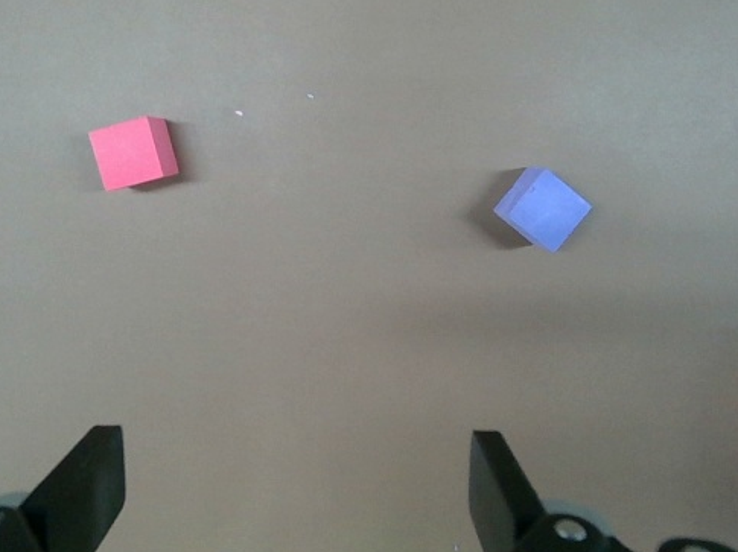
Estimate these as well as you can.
Can the hand, opened 10 cm, get around the purple block located at column 540, row 207?
Yes
How wide is the pink block located at column 133, row 151, for grasping purposes, in centimetres?
7.3 cm
How far is the purple block located at column 540, row 207 from me, looking through this camera, in centimetres?
56.9 cm
how far is it the pink block located at column 133, row 151 to the purple block located at column 540, row 207
In centimetres, please.
39.9 cm
